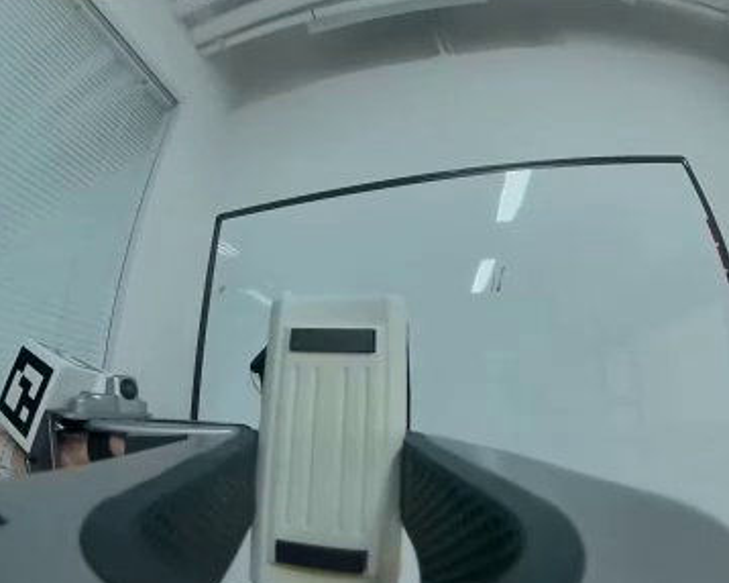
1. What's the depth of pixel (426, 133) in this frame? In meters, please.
1.096 m
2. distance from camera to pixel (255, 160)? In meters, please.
1.238 m
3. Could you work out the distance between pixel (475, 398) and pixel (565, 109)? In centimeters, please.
120.3 cm
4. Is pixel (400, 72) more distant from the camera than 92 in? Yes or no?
no
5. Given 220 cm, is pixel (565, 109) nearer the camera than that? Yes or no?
yes
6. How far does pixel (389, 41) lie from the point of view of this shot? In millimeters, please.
1335 mm
